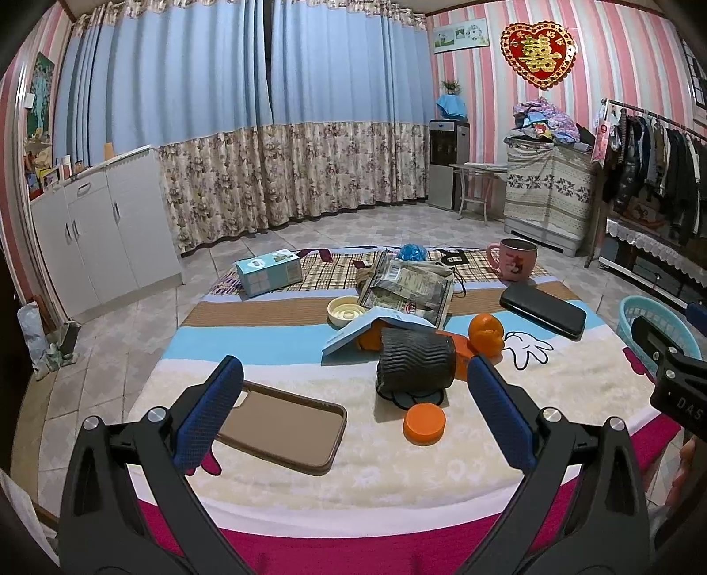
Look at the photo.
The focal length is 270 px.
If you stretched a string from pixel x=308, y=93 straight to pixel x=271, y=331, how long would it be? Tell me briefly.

About 246 centimeters.

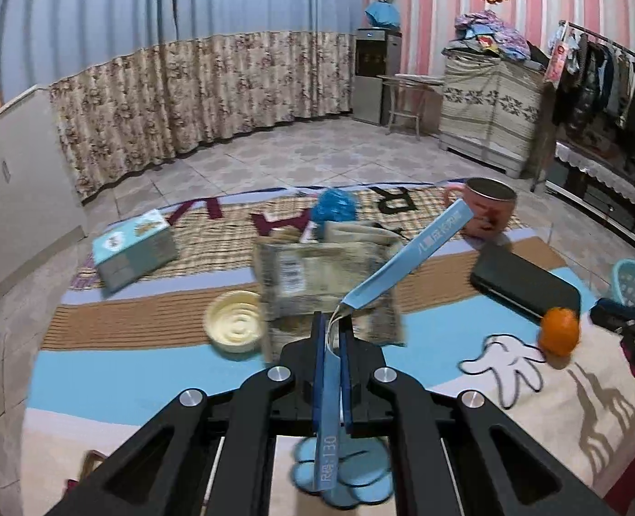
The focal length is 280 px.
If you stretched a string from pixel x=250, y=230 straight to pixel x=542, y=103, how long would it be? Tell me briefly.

About 226 centimeters.

